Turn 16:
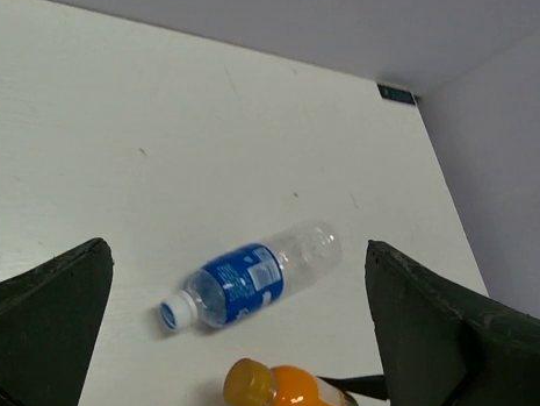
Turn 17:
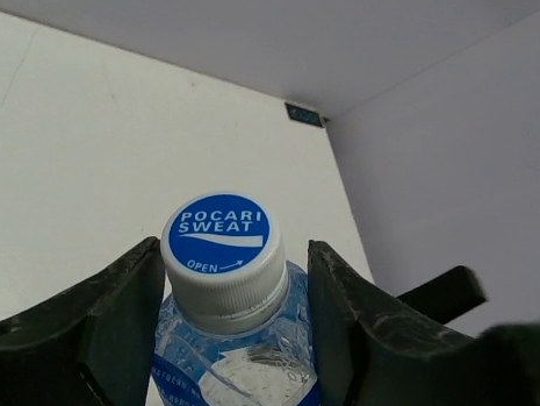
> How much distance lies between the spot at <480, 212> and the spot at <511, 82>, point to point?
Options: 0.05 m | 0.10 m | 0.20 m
0.20 m
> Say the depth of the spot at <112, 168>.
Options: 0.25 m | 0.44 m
0.44 m
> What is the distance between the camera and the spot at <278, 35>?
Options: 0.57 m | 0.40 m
0.57 m
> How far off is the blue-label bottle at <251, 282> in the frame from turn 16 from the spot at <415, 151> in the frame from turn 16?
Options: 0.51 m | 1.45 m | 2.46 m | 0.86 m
0.51 m
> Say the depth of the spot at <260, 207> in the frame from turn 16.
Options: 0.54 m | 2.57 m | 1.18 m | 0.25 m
0.54 m
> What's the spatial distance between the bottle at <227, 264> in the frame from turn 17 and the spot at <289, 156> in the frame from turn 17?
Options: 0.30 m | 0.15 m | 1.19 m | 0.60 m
0.60 m
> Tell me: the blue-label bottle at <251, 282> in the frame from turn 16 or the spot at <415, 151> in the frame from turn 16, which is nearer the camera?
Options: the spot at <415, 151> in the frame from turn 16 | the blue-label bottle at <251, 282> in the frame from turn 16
the blue-label bottle at <251, 282> in the frame from turn 16
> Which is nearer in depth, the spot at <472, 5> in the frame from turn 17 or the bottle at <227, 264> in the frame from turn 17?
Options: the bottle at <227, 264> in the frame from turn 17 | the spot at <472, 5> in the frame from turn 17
the bottle at <227, 264> in the frame from turn 17
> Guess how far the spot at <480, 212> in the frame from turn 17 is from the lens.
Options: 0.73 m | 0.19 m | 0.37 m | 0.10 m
0.73 m
